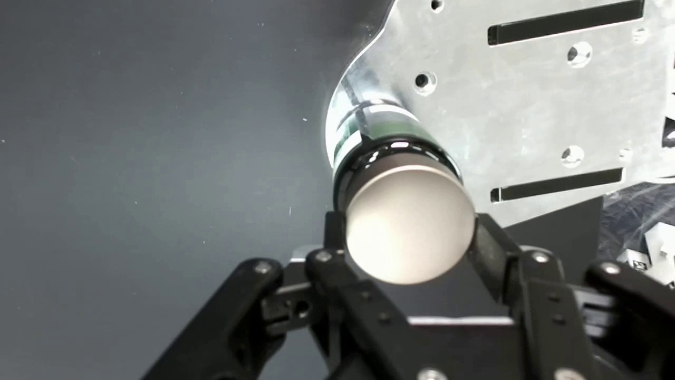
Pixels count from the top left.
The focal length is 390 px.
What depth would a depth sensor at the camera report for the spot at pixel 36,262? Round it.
~0.32 m
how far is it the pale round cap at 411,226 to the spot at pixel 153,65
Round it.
~0.21 m
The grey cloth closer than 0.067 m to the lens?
The camera can't see the grey cloth from here.
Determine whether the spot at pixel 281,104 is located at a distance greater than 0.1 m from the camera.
yes
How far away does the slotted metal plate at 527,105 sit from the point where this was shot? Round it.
~0.26 m
